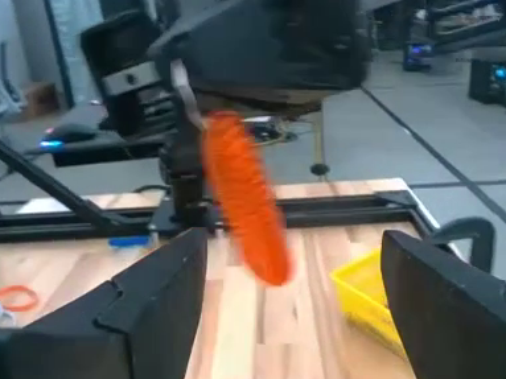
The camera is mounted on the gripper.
In the wrist camera view, aligning the jaws with the yellow basket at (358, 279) takes a move of 10.1 cm right and 23.6 cm down.
The remaining forward travel before the fingers are even with the yellow basket is 32.5 cm.
